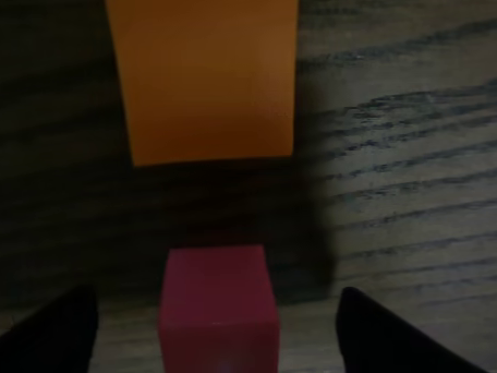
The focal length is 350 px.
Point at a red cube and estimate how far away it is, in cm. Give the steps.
Position in the image: (218, 328)
Edges: (160, 309), (276, 309)
Apparent size = 276 - 160 = 116 px
Physical size ≈ 2.4 cm
Depth = focal length · physical size / apparent size = 350 · 2.4 / 116 = 7.2 cm
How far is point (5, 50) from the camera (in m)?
0.072
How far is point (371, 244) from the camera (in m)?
0.095
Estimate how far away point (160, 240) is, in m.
0.093
